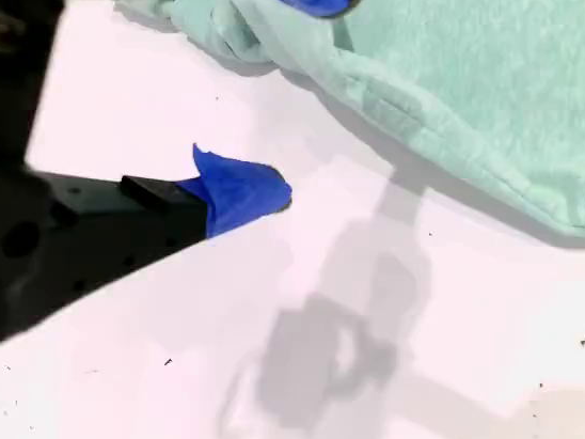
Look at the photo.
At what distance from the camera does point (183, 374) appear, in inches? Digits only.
7.8
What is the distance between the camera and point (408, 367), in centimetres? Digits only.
15.1
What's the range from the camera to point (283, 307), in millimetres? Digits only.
180
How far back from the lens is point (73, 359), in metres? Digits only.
0.241
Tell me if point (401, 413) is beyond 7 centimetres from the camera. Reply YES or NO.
YES
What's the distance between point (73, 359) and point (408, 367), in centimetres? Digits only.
19.1
